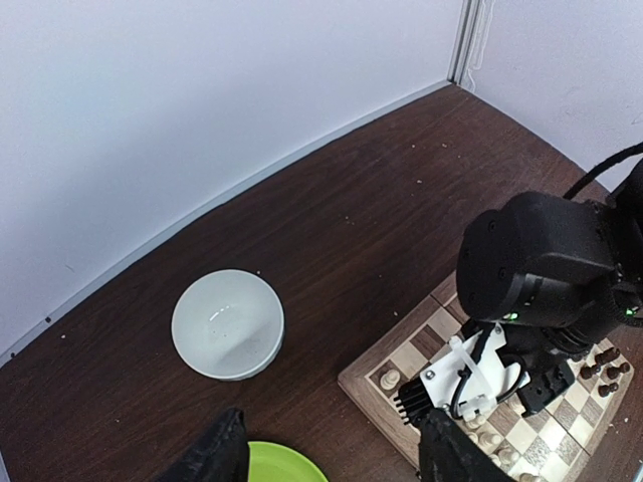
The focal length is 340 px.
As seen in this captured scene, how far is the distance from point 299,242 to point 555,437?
1.313 ft

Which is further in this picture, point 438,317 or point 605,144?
point 605,144

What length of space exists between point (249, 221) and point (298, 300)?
0.144 m

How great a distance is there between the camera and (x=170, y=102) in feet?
1.167

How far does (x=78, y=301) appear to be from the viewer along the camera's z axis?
39.9 cm

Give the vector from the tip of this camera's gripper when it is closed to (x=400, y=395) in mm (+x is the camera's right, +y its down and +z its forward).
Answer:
(46, 45, 119)

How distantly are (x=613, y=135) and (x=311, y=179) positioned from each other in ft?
2.027

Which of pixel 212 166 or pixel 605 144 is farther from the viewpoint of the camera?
pixel 605 144

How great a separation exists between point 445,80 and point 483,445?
2.462 feet

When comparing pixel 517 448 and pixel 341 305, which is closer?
pixel 517 448

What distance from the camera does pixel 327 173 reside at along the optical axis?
52.1 cm

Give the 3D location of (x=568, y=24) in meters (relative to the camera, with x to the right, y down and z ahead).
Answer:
(0.460, -0.438, 0.442)

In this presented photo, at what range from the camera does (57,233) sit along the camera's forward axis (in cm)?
34.4

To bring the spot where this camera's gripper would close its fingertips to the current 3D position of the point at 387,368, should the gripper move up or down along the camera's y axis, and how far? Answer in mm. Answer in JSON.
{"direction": "down", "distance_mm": 69}

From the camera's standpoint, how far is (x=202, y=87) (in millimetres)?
372

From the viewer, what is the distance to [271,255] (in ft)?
1.444

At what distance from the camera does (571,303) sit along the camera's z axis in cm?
13.8

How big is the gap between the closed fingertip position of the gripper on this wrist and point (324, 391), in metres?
0.272

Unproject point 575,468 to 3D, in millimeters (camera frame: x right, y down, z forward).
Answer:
(272, 243, 255)

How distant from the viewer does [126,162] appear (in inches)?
14.34

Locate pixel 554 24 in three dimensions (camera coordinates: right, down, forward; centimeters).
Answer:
(44.3, -44.8, 46.7)

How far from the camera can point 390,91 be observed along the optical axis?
2.051 feet

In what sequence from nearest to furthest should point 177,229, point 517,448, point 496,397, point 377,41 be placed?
1. point 496,397
2. point 517,448
3. point 177,229
4. point 377,41

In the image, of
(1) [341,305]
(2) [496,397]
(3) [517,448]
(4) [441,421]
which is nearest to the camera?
(4) [441,421]

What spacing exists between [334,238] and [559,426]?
37.0 cm

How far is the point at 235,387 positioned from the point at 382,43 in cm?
58.0

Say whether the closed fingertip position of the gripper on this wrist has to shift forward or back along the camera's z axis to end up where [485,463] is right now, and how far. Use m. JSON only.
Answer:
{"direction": "back", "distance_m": 0.033}
